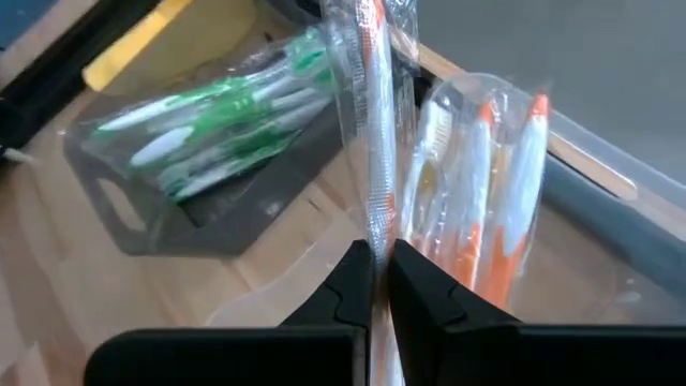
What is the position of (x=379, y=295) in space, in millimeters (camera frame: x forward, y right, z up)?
(92, 8, -27)

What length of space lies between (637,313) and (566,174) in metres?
0.08

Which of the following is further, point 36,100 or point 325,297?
point 36,100

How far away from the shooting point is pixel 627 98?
0.704 feet

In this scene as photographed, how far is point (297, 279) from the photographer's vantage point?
243mm

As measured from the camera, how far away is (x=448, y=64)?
0.25m

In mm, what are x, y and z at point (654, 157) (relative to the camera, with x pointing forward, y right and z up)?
(198, 175, 21)

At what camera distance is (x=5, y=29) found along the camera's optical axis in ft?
1.54

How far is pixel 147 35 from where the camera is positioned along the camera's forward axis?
0.37 metres

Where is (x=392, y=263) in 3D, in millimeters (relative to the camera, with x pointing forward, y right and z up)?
(89, 11, -18)

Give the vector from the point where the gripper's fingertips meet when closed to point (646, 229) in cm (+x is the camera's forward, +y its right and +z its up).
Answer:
(4.9, 12.6, 0.2)

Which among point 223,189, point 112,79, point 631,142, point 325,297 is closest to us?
point 325,297

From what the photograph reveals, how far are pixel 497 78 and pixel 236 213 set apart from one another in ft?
0.67

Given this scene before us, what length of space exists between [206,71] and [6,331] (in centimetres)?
29.5

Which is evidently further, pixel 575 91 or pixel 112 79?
pixel 112 79

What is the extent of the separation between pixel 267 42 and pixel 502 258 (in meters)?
0.28

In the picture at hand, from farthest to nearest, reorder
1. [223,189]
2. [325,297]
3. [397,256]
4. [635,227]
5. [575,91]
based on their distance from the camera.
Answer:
1. [223,189]
2. [575,91]
3. [635,227]
4. [397,256]
5. [325,297]

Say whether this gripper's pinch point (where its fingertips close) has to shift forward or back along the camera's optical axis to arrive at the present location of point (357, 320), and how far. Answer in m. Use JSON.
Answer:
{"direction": "back", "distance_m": 0.049}

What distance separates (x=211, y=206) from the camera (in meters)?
0.28

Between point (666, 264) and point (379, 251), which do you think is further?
point (666, 264)

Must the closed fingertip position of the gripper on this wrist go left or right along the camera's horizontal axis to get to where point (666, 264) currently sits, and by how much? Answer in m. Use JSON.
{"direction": "right", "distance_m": 0.139}

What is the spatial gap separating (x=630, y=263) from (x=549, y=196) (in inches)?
2.00

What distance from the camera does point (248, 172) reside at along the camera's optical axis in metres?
0.28

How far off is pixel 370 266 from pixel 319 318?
0.03 metres

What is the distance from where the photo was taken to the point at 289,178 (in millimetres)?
261

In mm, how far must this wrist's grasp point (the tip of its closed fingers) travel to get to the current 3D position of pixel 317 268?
140

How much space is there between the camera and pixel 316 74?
0.738ft
